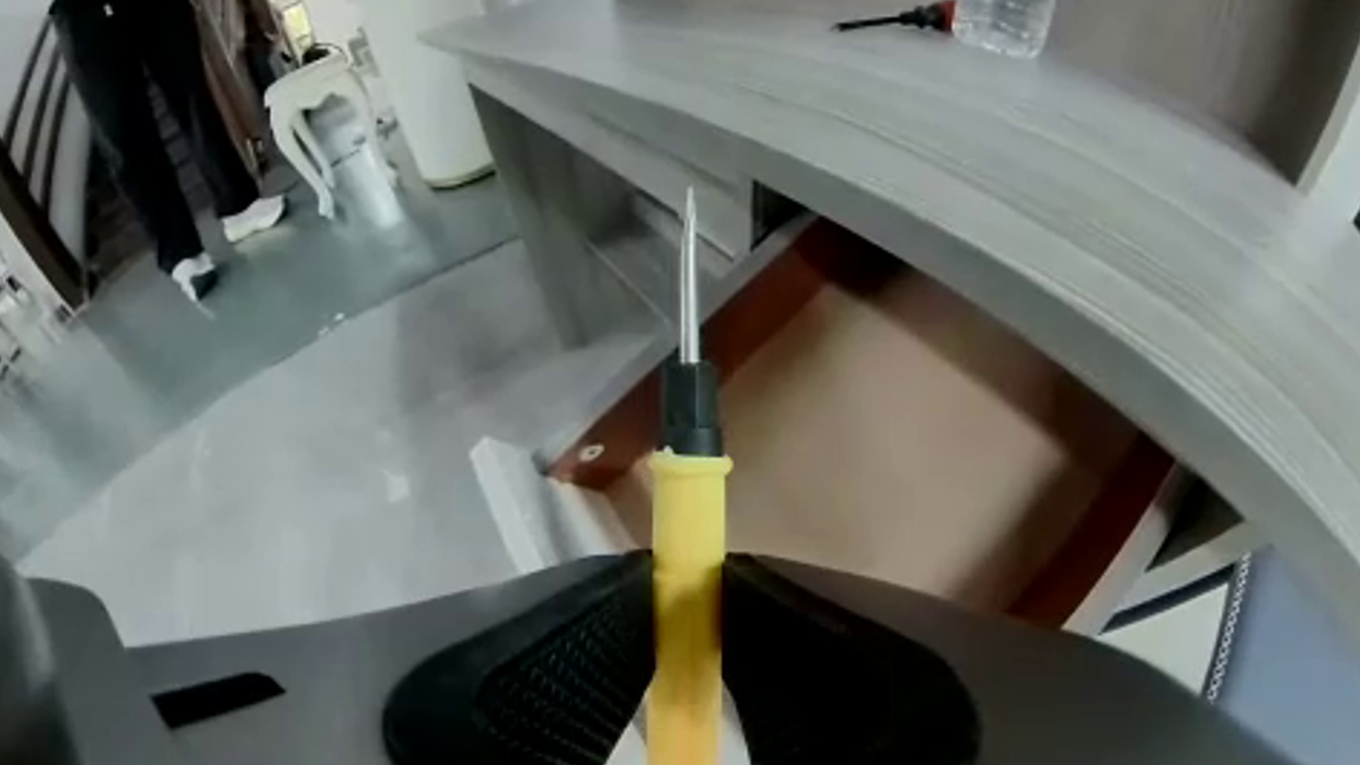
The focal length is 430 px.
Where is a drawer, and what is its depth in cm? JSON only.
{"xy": [901, 441], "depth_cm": 19.3}
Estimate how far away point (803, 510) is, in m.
0.192
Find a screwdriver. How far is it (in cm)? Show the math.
Position in the image: (691, 467)
Opposite edges: (653, 495), (722, 496)
Size in pixels = sqrt((722 - 653)**2 + (496 - 495)**2) = 69 px
True size ~ 1.7 cm
Depth = focal length * true size / size in pixels = 430 * 1.7 / 69 = 10.6 cm
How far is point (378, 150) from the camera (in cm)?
103.4
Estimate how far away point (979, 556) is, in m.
0.157
